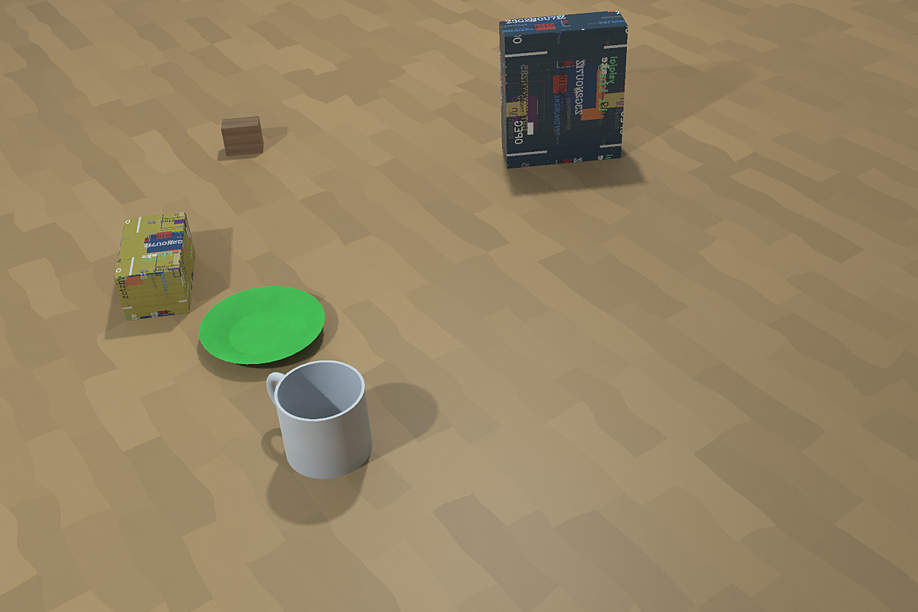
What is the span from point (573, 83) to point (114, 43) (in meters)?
0.96

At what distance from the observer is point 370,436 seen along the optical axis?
1103 millimetres

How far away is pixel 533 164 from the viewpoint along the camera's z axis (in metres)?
1.55

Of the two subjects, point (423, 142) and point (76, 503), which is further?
point (423, 142)

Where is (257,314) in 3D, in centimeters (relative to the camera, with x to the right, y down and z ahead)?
(-24.6, 1.0, 129.8)

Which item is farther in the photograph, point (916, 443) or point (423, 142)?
point (423, 142)

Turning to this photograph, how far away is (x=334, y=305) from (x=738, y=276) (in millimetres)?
503

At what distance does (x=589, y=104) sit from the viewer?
1505 mm

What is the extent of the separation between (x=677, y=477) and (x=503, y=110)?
67.3cm

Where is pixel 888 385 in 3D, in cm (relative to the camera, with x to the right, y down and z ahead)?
(46.6, 8.6, 115.3)

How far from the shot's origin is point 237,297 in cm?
130.8

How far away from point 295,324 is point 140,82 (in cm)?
78.4

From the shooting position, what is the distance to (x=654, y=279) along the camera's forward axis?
4.344 feet

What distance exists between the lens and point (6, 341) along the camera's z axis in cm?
128.5

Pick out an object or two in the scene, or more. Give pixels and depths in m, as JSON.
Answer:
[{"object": "plate", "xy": [262, 324], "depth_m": 1.281}, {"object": "box", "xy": [155, 266], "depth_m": 1.281}]

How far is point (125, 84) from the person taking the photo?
1.84 meters

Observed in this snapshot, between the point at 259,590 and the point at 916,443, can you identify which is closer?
the point at 259,590

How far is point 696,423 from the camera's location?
112.0 centimetres
